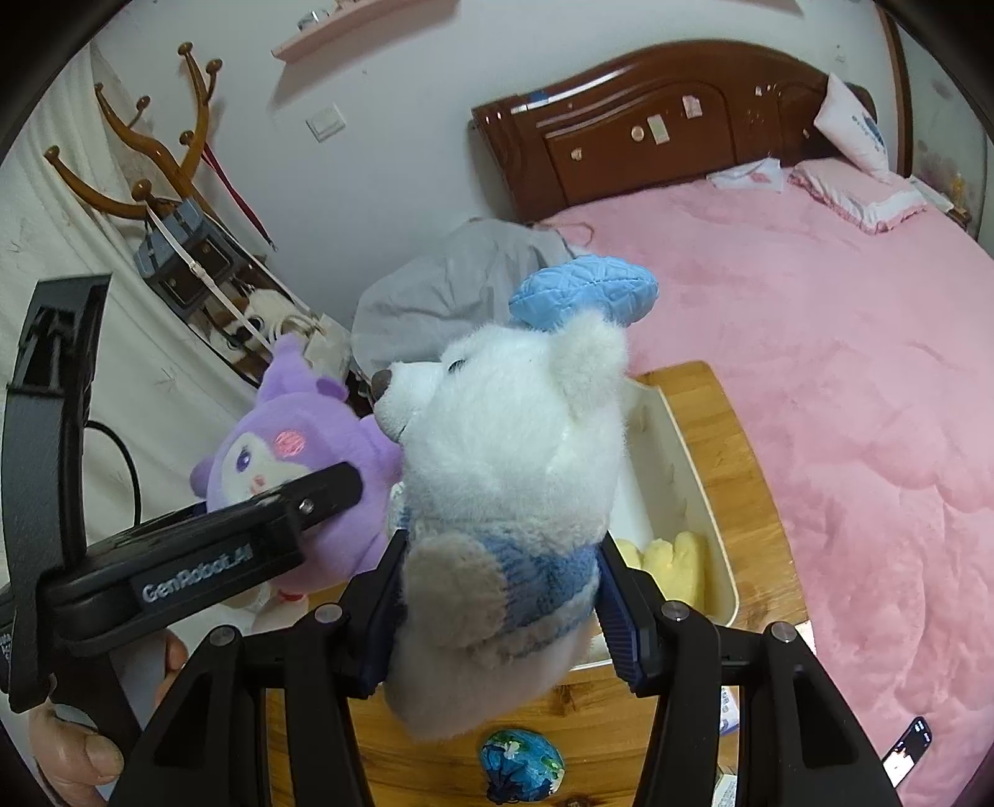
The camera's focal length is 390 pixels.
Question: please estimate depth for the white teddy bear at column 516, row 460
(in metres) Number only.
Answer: 0.078

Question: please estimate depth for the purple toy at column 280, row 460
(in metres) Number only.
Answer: 0.137

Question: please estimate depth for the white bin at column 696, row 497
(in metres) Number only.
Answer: 0.264

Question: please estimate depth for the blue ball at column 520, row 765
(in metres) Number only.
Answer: 0.227

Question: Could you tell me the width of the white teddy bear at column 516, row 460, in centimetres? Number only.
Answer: 4.7

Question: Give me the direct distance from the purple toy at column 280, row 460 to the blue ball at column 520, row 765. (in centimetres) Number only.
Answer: 29.1

